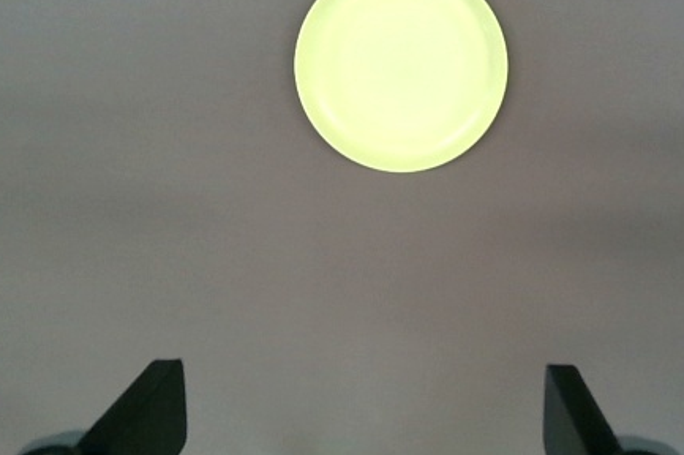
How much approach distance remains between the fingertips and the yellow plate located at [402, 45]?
Approximately 15.2in.
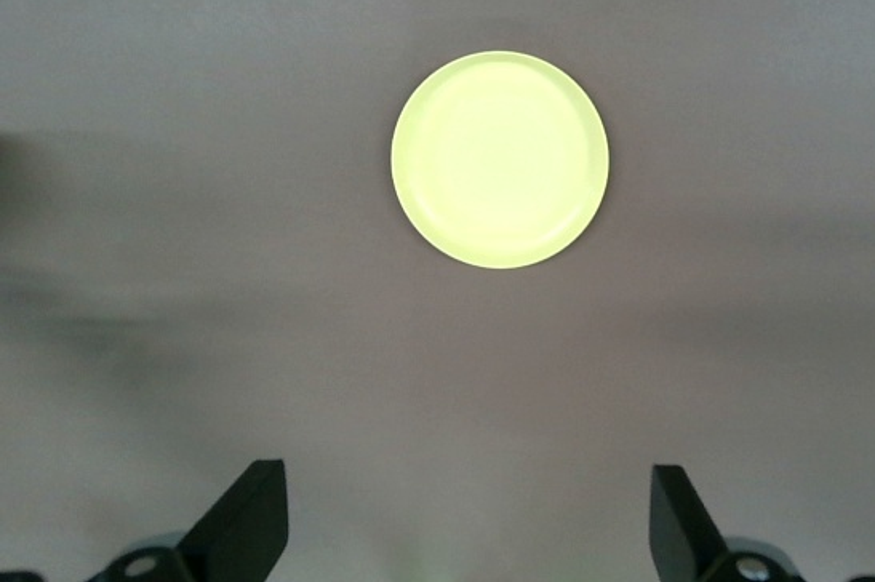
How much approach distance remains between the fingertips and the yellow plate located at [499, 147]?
Approximately 15.1in.
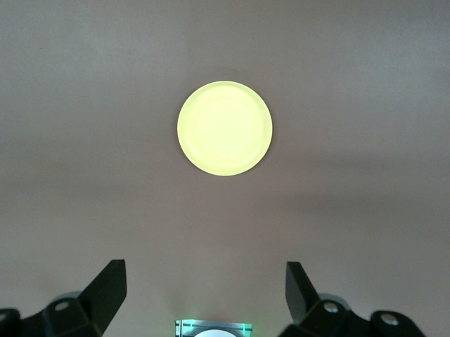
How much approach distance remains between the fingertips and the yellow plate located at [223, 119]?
Approximately 15.2in.
